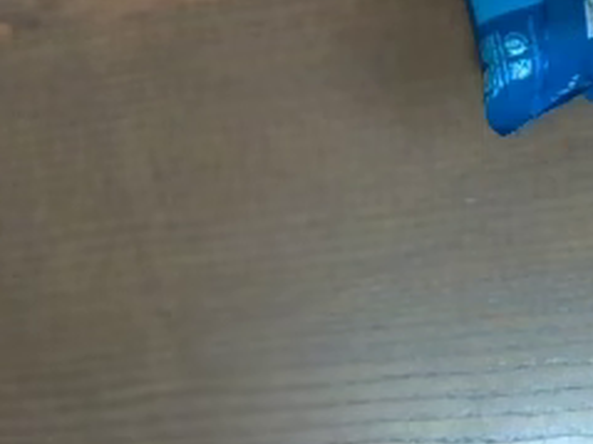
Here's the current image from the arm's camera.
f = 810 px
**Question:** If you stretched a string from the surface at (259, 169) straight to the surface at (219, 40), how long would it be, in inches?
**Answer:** 1.8 inches.

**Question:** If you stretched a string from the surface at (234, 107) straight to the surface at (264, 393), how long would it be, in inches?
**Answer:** 3.9 inches.

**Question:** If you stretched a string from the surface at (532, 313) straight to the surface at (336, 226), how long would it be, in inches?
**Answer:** 2.9 inches.

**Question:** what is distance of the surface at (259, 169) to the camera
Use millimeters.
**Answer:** 287 millimeters.

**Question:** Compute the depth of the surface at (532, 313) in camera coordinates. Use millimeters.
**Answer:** 262 millimeters.

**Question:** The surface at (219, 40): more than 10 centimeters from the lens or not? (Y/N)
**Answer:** Y.

